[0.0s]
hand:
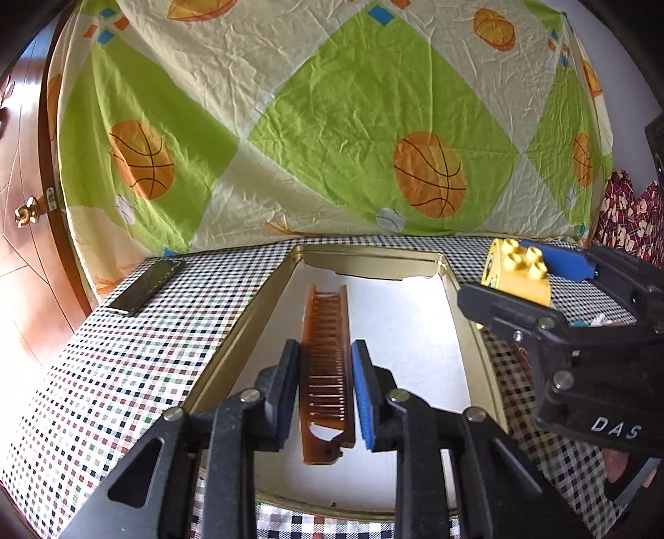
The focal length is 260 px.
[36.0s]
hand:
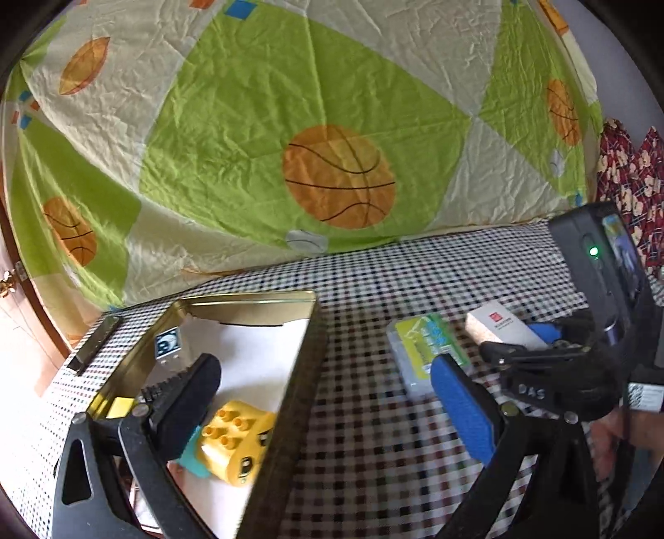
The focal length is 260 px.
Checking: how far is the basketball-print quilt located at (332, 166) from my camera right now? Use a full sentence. Judging by eye, the basketball-print quilt located at (332, 166) is 12.6 inches from the camera.
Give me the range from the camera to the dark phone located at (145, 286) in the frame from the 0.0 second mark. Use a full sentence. Seen from the camera, the dark phone located at (145, 286) in the frame from the 0.0 second mark lies at a depth of 13.2 inches.
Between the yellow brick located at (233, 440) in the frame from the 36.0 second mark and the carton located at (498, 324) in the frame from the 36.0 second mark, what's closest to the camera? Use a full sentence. Between the yellow brick located at (233, 440) in the frame from the 36.0 second mark and the carton located at (498, 324) in the frame from the 36.0 second mark, the one that comes first in depth is the yellow brick.
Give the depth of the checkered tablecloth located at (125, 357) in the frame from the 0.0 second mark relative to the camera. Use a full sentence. Relative to the camera, the checkered tablecloth located at (125, 357) in the frame from the 0.0 second mark sits at a depth of 8.5 inches.
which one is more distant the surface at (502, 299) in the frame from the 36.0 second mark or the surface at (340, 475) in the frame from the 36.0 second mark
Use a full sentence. Of the pair the surface at (502, 299) in the frame from the 36.0 second mark and the surface at (340, 475) in the frame from the 36.0 second mark, the one farther out is the surface at (502, 299) in the frame from the 36.0 second mark.
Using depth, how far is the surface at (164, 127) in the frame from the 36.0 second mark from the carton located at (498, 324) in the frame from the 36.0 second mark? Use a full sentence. The distance of the surface at (164, 127) in the frame from the 36.0 second mark from the carton located at (498, 324) in the frame from the 36.0 second mark is about 18.3 inches.
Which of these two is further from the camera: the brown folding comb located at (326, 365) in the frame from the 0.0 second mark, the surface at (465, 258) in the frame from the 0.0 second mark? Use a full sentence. Between the brown folding comb located at (326, 365) in the frame from the 0.0 second mark and the surface at (465, 258) in the frame from the 0.0 second mark, the object deeper in the scene is the surface at (465, 258) in the frame from the 0.0 second mark.
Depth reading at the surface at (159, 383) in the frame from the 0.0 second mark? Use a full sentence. Judging by eye, the surface at (159, 383) in the frame from the 0.0 second mark is 7.6 inches from the camera.
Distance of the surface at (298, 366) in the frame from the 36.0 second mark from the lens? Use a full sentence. The surface at (298, 366) in the frame from the 36.0 second mark is at a depth of 6.7 inches.
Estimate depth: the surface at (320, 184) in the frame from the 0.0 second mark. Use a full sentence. The surface at (320, 184) in the frame from the 0.0 second mark has a depth from the camera of 16.0 inches.
